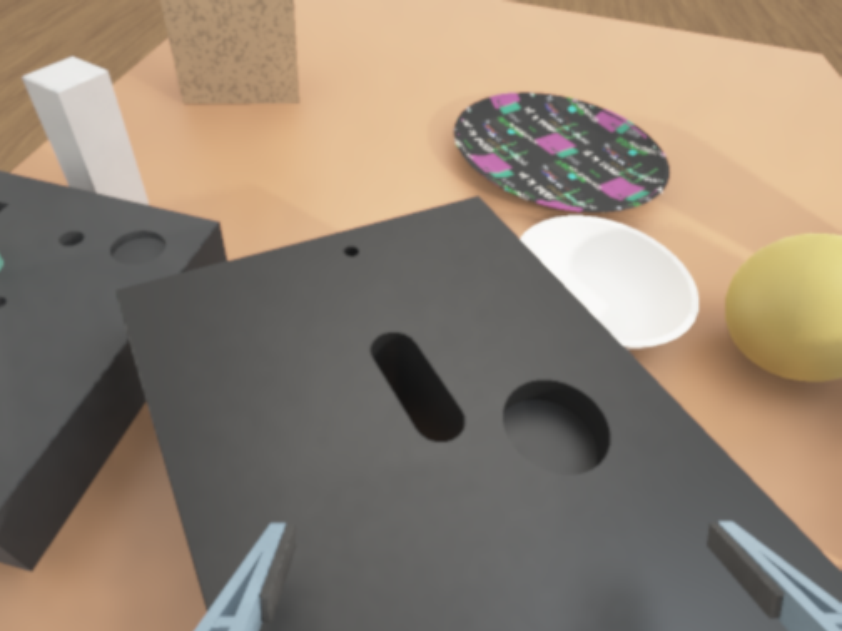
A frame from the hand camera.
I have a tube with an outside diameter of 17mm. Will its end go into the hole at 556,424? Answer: yes
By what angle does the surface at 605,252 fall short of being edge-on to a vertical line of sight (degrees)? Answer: 44
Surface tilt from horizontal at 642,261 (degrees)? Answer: 53
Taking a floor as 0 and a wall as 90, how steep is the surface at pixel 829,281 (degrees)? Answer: 36
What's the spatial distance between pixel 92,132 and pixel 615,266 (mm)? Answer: 265
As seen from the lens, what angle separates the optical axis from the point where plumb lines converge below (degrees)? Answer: 43
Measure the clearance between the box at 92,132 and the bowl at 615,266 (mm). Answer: 197
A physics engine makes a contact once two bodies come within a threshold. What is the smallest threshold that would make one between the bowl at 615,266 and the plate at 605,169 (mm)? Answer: 26
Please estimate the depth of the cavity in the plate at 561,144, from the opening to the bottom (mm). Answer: 8
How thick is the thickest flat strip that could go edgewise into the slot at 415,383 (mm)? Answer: 16
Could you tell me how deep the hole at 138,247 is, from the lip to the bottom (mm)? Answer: 4
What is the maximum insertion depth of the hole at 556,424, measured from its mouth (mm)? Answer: 11
